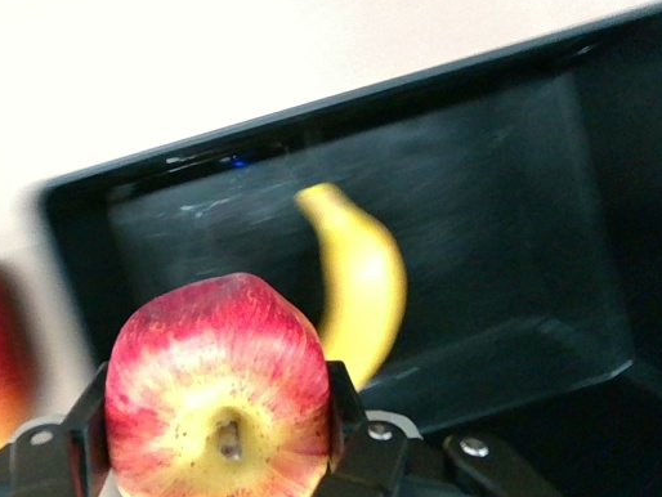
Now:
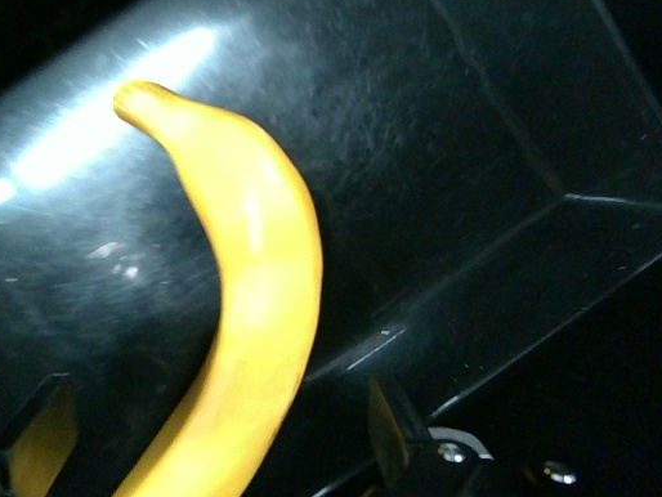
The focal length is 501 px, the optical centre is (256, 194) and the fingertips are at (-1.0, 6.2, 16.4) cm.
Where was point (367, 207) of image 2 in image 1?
[426, 293]
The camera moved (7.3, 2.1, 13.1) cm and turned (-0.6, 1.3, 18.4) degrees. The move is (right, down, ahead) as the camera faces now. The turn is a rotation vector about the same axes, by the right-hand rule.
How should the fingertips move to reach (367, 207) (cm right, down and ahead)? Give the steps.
Match in image 1: (426, 293)
Lens distortion: small
Corrected for the turn = (426, 293) rotated by (0.6, -1.3, -18.4) degrees = (435, 231)
Disparity in x = 435 - 367 = 68 px
Pixels from centre = 435 - 256 = 179 px
Depth = (focal length * move right - pixels from centre * move ahead) / disparity = (501 * 7.3 - 179 * 13.1) / 68 = (3657.3 - 2344.9) / 68 = 1312.4 / 68 = 19.3 cm
Right of the camera = (x - centre x) * depth / focal length = (367 - 256) * 19.3 / 501 = 4.3 cm
Down from the camera = (y - centre y) * depth / focal length = (207 - 194) * 19.3 / 501 = 0.5 cm
From the fingertips = (right, down, depth) - fingertips = (4.3, 0.5, 19.3) - (-1.0, 6.2, 16.4) = (5.3, -5.7, 2.9) cm
Would the fingertips close on that exact spot? no
